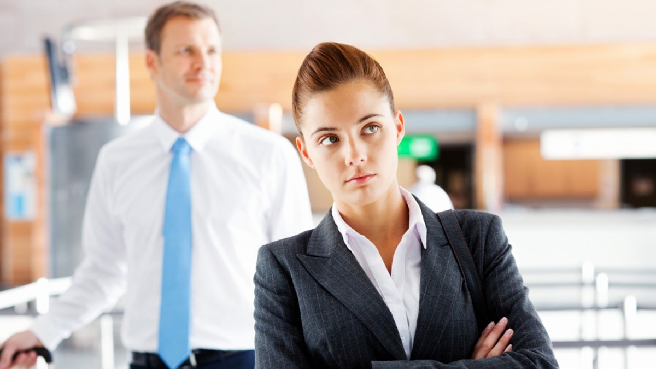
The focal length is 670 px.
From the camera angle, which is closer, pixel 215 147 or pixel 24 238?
pixel 215 147

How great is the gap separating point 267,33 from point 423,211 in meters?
8.66

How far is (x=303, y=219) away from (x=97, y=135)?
7.11m

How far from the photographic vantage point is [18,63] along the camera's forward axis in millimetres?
9609

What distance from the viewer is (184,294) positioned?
1.92 metres

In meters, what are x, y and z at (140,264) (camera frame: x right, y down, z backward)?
(-0.57, 0.24, -2.02)

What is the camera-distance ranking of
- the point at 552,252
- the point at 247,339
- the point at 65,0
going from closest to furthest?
the point at 247,339, the point at 552,252, the point at 65,0

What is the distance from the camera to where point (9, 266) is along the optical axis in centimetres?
962

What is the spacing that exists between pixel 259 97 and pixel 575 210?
4.49m

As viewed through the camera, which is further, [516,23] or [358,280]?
[516,23]

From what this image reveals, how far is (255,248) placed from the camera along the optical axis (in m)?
2.01

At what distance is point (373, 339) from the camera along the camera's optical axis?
1.28m

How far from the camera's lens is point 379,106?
1.31 m

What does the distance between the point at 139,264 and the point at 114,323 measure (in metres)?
2.51

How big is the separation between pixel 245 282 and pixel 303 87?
0.83m

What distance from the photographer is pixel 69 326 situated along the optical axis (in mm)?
2029

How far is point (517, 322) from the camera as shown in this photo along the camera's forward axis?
1.34 metres

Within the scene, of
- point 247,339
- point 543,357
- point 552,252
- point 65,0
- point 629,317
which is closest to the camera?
point 543,357

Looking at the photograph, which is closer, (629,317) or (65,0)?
(629,317)

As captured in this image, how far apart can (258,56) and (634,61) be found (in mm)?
5075

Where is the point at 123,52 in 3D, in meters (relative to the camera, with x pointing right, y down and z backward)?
(-2.71, -1.75, -8.83)

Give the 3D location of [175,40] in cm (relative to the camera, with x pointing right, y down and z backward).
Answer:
(-46, -43, -202)

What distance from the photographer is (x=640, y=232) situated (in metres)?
8.09
